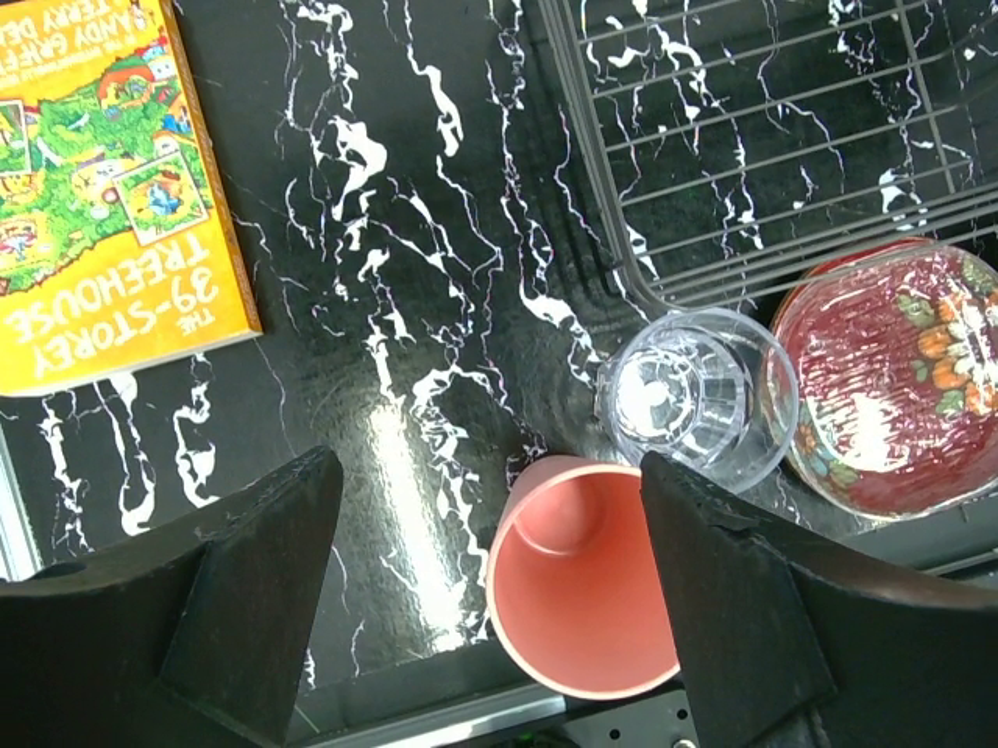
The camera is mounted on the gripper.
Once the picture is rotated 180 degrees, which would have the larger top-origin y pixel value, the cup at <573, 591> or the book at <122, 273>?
the book
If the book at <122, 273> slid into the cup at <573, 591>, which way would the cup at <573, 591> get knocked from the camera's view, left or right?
right
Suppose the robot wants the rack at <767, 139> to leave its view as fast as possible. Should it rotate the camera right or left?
left
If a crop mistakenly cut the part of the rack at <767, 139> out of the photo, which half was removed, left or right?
right
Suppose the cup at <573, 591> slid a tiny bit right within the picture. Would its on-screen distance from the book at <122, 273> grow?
yes
